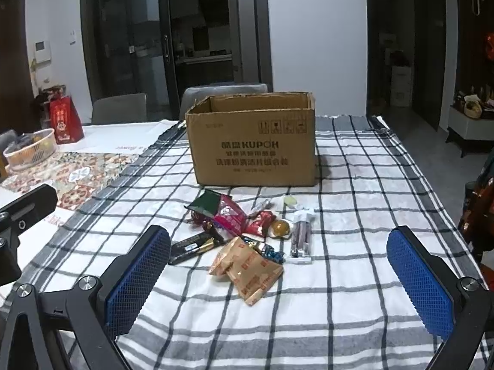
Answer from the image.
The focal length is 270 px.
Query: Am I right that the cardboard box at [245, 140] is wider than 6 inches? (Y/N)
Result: Y.
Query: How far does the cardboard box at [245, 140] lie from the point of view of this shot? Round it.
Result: 18 inches.
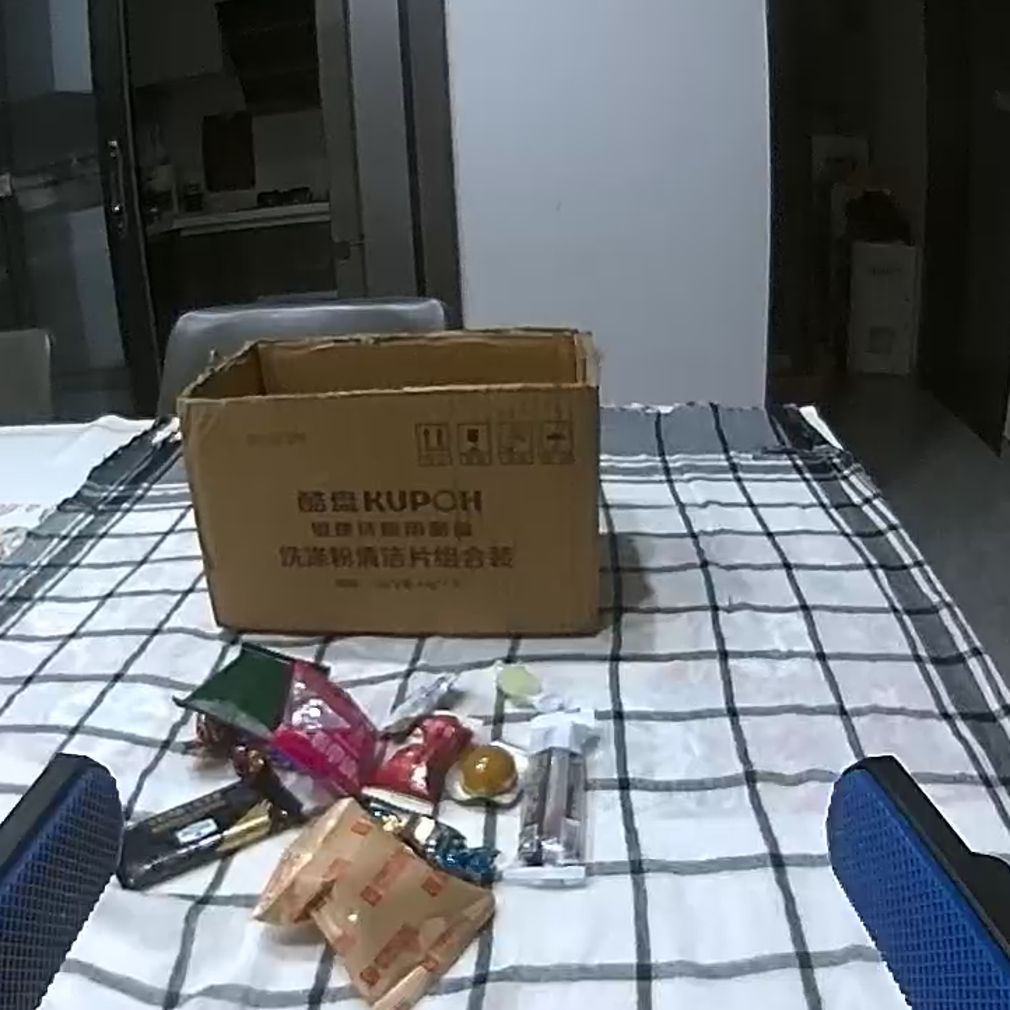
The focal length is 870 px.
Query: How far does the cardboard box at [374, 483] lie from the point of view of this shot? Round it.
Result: 18 inches.
